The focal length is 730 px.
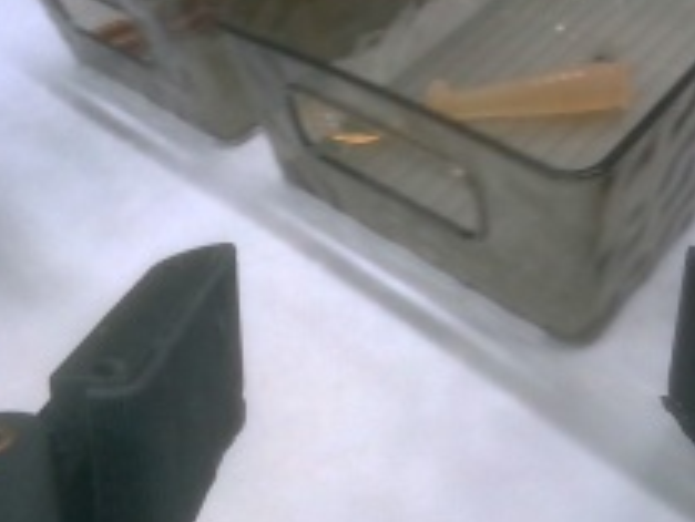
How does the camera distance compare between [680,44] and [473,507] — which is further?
[680,44]

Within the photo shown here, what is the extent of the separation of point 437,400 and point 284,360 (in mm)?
55

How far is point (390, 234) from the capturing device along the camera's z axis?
0.26 m

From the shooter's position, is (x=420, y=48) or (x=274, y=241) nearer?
(x=274, y=241)

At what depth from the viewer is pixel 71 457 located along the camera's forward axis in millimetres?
66

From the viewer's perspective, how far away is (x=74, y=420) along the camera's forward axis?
0.215 ft

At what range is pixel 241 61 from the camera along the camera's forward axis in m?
0.25

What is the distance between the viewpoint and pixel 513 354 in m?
0.23

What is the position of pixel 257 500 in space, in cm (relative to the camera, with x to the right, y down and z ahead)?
(-2.6, 7.0, 21.7)

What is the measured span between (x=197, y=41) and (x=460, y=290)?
0.474 ft

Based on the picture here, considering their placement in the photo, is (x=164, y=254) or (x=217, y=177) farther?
(x=217, y=177)

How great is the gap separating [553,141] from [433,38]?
0.09 m

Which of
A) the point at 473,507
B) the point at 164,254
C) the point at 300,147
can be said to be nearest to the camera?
the point at 473,507

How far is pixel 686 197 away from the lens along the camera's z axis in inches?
8.79

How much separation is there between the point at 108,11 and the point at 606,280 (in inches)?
9.74

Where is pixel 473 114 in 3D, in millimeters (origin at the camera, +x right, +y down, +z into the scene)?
(52, -60, 290)

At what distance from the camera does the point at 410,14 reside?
12.61 inches

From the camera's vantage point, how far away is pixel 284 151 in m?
0.28

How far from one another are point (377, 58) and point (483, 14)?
0.07 m

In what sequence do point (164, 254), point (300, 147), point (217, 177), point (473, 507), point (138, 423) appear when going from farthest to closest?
1. point (217, 177)
2. point (164, 254)
3. point (300, 147)
4. point (473, 507)
5. point (138, 423)

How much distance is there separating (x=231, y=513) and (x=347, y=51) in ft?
0.61

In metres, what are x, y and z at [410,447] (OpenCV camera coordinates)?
(0.019, 0.055, 0.216)

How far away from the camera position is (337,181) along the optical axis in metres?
0.26
